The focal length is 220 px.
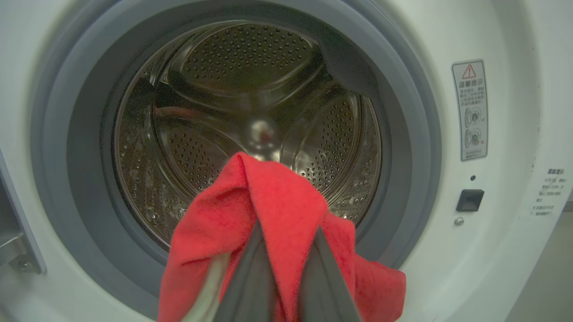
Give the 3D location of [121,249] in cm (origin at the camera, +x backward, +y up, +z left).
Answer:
(-22.7, -8.4, 17.9)

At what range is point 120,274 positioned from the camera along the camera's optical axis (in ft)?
0.71

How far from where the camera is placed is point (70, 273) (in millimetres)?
199

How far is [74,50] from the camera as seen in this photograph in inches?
5.85

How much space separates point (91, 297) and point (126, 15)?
0.871 ft

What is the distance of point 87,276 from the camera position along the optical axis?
0.21m

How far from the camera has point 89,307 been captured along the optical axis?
0.21m

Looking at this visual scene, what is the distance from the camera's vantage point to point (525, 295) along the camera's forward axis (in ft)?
0.60

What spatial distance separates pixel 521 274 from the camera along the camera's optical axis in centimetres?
17.9

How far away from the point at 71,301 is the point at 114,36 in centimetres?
25.8

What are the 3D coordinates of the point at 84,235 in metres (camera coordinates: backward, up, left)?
(-0.198, -0.061, 0.194)

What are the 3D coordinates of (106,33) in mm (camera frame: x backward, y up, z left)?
(-153, 103, 135)

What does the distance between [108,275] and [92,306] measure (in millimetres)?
40

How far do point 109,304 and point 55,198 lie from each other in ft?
0.41

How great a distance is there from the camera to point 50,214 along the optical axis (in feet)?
0.58

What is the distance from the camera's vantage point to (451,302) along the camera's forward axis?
0.20 meters

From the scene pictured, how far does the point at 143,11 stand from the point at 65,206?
17.6cm
